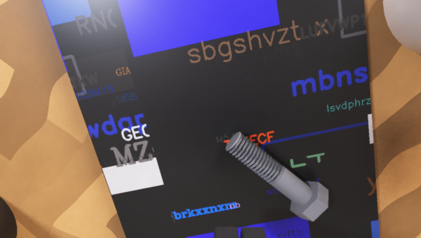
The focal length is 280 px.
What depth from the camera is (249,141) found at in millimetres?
139

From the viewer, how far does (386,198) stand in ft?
0.563

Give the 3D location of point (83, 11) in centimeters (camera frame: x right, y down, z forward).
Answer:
(-6.0, -5.1, 13.4)

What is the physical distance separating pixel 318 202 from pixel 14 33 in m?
0.181

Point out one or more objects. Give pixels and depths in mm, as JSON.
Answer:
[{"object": "book", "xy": [213, 87], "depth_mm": 142}, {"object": "bolt", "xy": [281, 179], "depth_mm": 137}]

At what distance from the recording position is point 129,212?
6.33 inches

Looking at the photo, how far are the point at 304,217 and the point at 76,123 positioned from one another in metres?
0.137

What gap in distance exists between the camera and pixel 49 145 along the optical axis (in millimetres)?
168

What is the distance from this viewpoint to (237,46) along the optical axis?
136mm

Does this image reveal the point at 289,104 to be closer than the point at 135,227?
Yes

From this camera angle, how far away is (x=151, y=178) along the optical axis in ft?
0.508

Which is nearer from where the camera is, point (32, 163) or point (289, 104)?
point (289, 104)

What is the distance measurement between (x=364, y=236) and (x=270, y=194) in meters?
0.064

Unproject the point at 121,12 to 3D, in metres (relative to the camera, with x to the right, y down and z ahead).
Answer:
(-0.042, -0.050, 0.134)

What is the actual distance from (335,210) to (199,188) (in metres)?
0.079

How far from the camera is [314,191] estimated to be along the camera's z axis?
140mm

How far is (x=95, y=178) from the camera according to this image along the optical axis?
17.2 cm
